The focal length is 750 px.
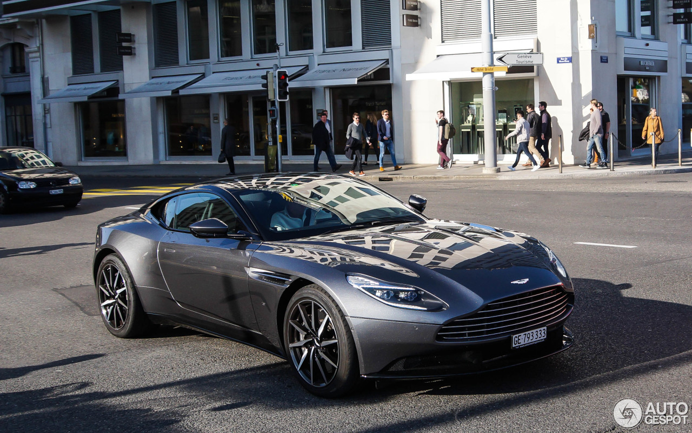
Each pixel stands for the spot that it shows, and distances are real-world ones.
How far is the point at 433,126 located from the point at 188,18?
1347cm

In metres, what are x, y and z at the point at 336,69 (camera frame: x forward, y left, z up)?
(28.72, 0.36, 5.61)

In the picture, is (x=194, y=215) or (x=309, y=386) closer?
(x=309, y=386)

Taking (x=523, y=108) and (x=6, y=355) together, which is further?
(x=523, y=108)

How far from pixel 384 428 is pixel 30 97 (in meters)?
41.8

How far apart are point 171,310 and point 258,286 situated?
1.24 meters

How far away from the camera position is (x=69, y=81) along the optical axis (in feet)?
125

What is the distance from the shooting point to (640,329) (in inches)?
231

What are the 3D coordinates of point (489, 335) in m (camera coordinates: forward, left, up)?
(4.43, -0.84, -0.70)

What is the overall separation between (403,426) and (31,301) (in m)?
5.46

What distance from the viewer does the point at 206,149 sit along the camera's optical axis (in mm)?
33469

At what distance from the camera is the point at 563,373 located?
4914 millimetres

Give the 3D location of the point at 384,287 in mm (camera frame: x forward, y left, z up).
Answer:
(4465, -229, -421)

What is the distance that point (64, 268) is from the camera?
33.0 feet

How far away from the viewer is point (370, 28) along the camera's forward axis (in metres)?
28.4

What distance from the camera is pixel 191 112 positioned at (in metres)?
33.8

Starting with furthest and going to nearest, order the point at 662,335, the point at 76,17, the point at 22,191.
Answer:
1. the point at 76,17
2. the point at 22,191
3. the point at 662,335

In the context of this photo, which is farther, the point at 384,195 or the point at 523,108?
the point at 523,108

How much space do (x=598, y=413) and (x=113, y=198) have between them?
17640 millimetres

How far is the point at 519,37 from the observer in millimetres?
25297

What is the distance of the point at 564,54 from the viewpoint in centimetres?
2438

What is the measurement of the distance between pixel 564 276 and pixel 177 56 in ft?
103

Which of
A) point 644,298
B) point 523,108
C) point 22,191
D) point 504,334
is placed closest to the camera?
point 504,334
